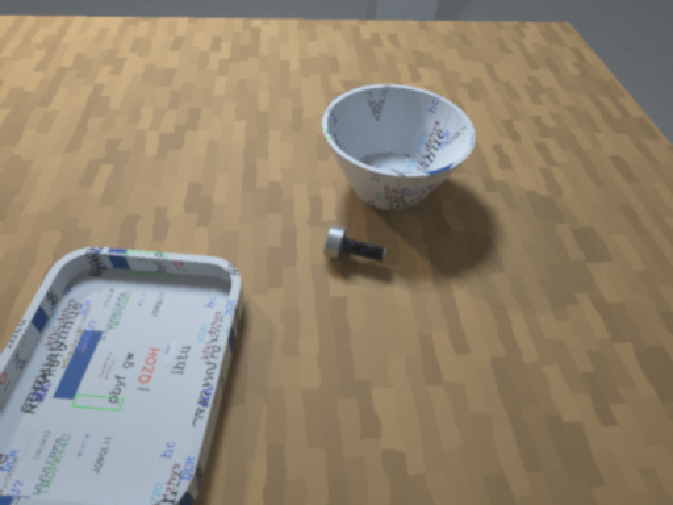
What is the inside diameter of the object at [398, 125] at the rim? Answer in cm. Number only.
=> 9
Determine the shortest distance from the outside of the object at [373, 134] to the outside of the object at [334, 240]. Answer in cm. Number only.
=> 3
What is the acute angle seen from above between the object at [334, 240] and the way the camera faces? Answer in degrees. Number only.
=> 77
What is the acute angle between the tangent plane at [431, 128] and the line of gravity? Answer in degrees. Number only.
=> 25
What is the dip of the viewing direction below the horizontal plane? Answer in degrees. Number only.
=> 49
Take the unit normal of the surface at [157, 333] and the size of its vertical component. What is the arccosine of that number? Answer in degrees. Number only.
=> 0
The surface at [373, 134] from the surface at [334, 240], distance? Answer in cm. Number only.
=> 10
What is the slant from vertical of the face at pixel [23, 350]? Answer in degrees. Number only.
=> 2
